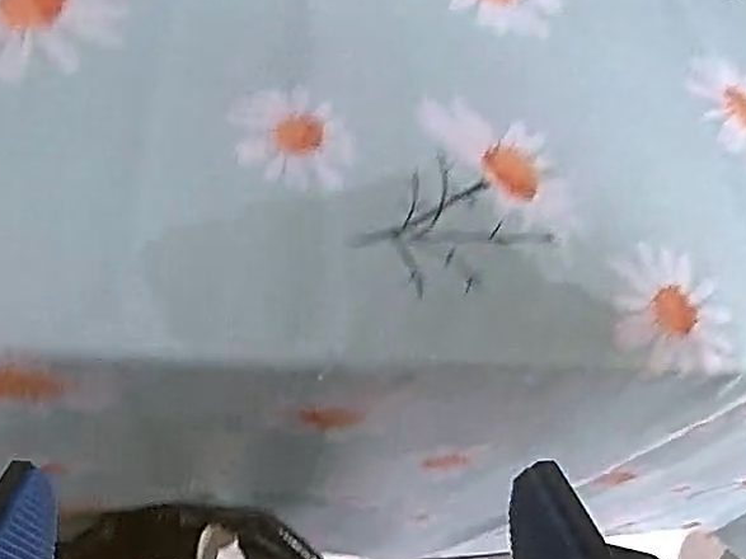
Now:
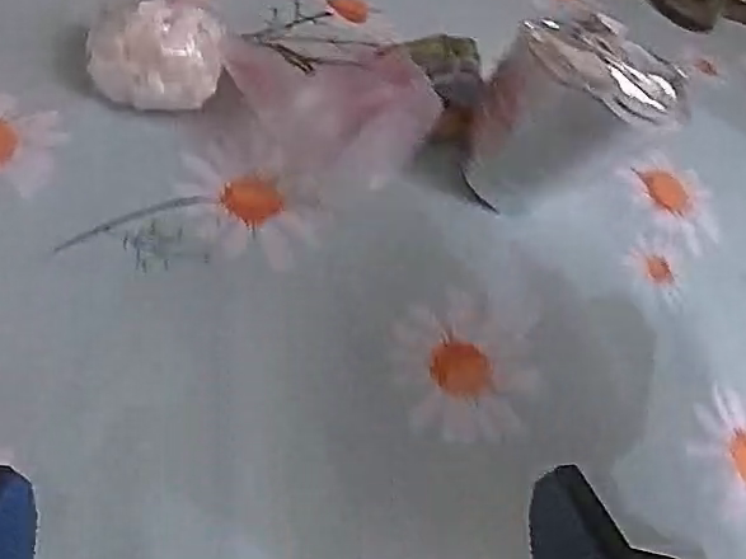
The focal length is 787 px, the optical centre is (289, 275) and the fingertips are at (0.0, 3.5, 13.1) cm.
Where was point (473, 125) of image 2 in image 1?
out of view
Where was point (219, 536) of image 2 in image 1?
[294, 53]
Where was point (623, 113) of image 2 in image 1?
out of view
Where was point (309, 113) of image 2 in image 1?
out of view
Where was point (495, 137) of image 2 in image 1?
out of view
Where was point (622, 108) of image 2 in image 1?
out of view
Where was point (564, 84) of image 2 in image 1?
out of view
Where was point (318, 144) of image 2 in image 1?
out of view
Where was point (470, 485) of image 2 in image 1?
[504, 59]
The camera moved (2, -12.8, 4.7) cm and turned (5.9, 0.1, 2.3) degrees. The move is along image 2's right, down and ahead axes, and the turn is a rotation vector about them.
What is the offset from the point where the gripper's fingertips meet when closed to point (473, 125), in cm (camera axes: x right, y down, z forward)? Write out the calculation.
In image 1: out of view, so can't triangulate
Depth ≈ 31.0 cm
Right of the camera ≈ 7.5 cm
Down from the camera ≈ -6.1 cm
From the fingertips = (right, down, depth) - fingertips = (7.5, -6.1, 31.0) - (0.0, 3.5, 13.1) = (7.5, -9.6, 17.9) cm
Would the fingertips close on that exact spot? no
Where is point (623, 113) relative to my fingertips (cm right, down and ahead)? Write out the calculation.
In image 1: out of view, so can't triangulate
Depth ≈ 24.9 cm
Right of the camera ≈ 11.5 cm
Down from the camera ≈ -5.6 cm
From the fingertips = (right, down, depth) - fingertips = (11.5, -5.6, 24.9) - (0.0, 3.5, 13.1) = (11.5, -9.1, 11.8) cm
Would the fingertips close on that exact spot? no
